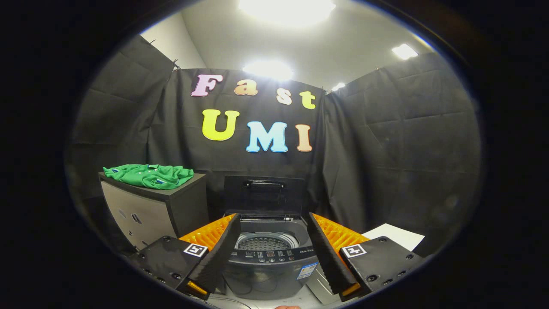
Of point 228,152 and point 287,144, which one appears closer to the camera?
point 228,152

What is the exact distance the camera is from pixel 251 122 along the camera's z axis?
1.148 metres

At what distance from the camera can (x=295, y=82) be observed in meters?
1.332

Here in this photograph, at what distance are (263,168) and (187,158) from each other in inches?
24.94

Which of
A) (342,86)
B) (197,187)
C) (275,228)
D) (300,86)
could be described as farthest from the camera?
(300,86)

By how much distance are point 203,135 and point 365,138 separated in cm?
128.7

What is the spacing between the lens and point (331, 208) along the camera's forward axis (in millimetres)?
1070

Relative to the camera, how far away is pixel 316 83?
1585 millimetres

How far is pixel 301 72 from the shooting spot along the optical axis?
1576 mm

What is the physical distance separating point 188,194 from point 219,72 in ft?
4.549

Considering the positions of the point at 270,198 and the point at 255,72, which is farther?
the point at 255,72

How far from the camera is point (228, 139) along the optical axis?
108.0 cm

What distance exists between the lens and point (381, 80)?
0.717 meters

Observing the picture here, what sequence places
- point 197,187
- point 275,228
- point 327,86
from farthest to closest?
point 327,86 → point 275,228 → point 197,187

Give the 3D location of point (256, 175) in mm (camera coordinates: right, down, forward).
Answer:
(-175, 137, 1124)

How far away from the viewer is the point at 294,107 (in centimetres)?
128.6

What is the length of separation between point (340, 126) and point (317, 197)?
830 millimetres

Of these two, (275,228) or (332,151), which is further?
(332,151)

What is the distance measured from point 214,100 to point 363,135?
130.5 centimetres

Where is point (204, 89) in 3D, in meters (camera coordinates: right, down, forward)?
(-0.673, -0.741, 1.002)

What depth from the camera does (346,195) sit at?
1.001 meters

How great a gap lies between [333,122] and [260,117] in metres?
0.727

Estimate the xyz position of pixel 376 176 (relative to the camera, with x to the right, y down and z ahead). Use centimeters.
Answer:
(69.9, 13.0, 81.2)
